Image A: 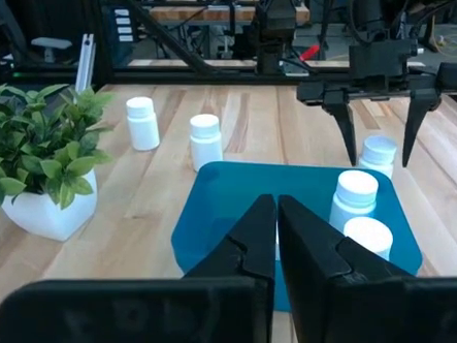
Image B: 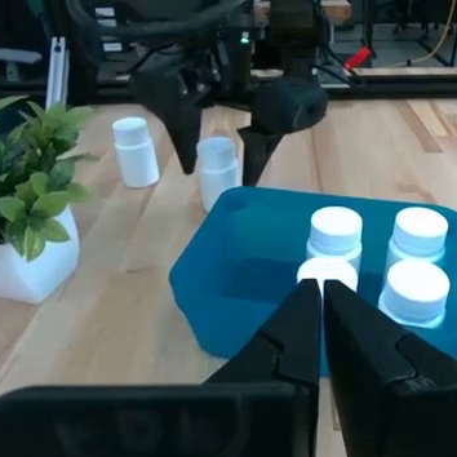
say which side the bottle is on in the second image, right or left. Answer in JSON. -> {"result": "left"}
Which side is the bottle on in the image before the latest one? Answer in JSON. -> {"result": "left"}
